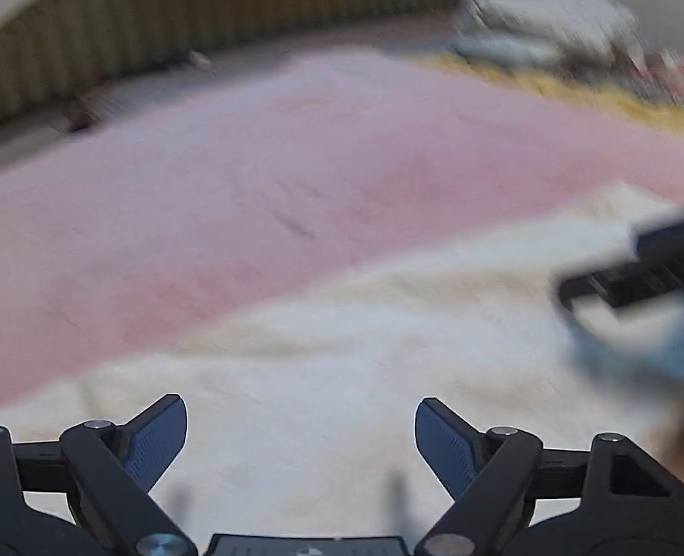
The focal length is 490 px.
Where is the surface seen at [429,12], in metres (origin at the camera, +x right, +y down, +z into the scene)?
(0.400, -1.164, 1.917)

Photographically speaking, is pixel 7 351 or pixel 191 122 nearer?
pixel 7 351

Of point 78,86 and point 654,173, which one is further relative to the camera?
point 78,86

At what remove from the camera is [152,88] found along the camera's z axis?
111.5 cm

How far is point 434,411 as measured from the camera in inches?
5.07

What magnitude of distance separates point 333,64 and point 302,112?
0.875 ft

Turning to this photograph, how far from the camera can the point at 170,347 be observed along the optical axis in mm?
266

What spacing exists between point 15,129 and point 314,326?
1.387 m

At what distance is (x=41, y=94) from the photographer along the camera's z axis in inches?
45.67

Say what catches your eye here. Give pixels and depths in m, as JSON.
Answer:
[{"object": "pink bedspread", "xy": [182, 191], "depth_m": 0.438}]

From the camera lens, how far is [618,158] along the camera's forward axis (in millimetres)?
436

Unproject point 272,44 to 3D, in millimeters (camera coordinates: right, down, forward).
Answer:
(-229, -810, 1560)

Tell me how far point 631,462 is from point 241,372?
19.9cm

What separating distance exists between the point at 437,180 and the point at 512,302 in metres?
0.171

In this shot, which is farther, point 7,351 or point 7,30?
point 7,30

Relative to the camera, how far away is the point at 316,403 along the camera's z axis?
8.85 inches

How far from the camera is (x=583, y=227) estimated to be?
0.331 m

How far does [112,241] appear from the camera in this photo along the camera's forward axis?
1.229 feet
